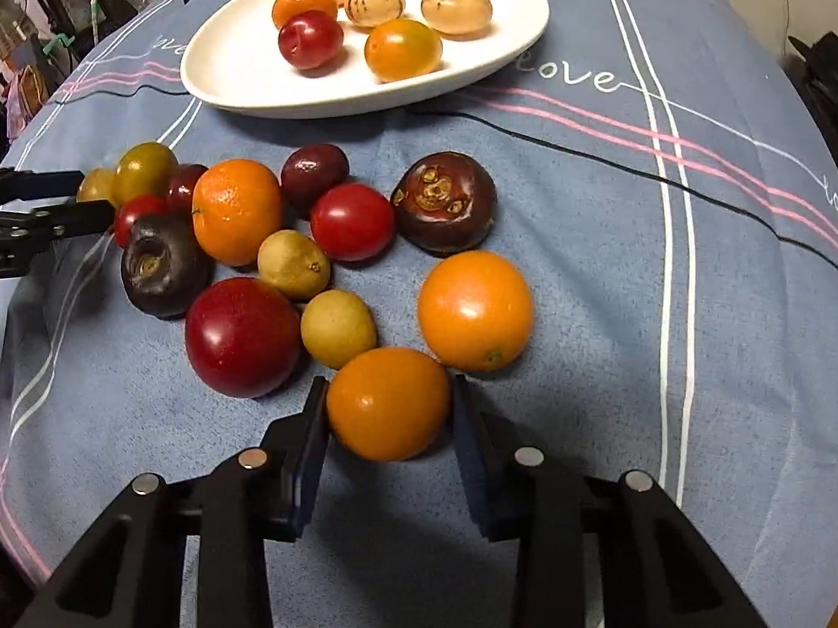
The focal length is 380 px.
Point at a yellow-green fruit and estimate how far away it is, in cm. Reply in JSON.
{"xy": [337, 321], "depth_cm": 12.0}
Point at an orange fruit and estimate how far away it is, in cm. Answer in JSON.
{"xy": [389, 401], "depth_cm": 9.9}
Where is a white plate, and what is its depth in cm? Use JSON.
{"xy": [232, 66], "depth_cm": 21.8}
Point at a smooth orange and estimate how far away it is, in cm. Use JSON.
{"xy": [236, 211], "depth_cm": 13.1}
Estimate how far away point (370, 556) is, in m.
0.104
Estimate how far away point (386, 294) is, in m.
0.142
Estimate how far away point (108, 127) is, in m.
0.234
